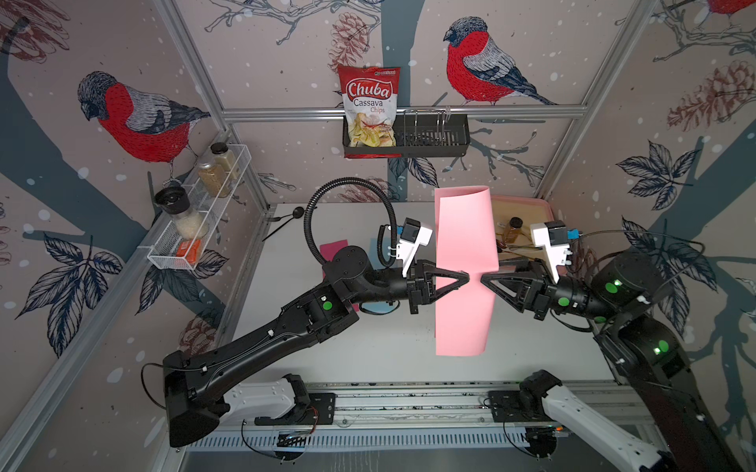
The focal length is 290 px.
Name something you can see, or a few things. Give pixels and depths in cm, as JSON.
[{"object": "small red box", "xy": [191, 252], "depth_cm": 66.4}, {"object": "black lid grinder jar", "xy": [174, 200], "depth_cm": 65.0}, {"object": "Chuba cassava chips bag", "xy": [369, 95], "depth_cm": 83.3}]
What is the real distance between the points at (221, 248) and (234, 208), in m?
0.168
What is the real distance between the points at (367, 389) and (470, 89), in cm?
96.3
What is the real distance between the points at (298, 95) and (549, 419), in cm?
110.8
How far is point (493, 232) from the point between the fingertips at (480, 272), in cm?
7.9
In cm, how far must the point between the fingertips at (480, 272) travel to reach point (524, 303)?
8.2
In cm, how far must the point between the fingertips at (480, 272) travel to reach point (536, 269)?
8.6
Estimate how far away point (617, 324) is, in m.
0.404
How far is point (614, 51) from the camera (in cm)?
80.9
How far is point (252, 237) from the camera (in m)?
1.183
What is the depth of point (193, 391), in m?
0.390
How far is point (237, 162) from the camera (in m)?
0.863
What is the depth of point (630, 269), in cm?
38.4
